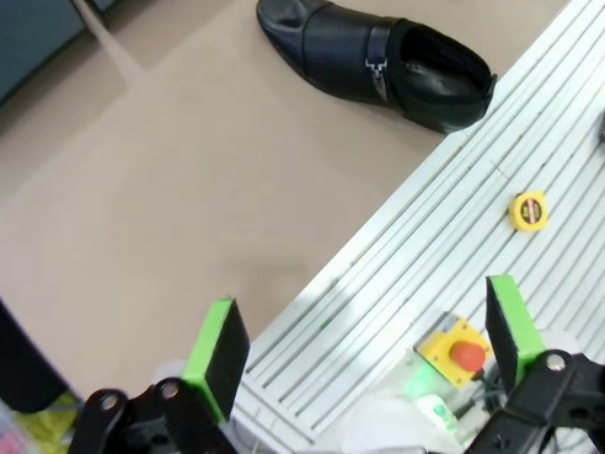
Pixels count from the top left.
If the camera pans left, will the slatted metal deck drift toward the middle of the frame?
no

If the shoe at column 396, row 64 and the slatted metal deck swapped places, would the shoe end up farther from the camera than it is now?
yes

With the camera held level facing north, which way from centre lies the shoe, west or east?
east

Measured horizontally, which is nearer the left border of the photo: the slatted metal deck or the shoe?
the shoe

If they were exactly equal in size, which would fill less of the frame: the shoe or the slatted metal deck?
the slatted metal deck

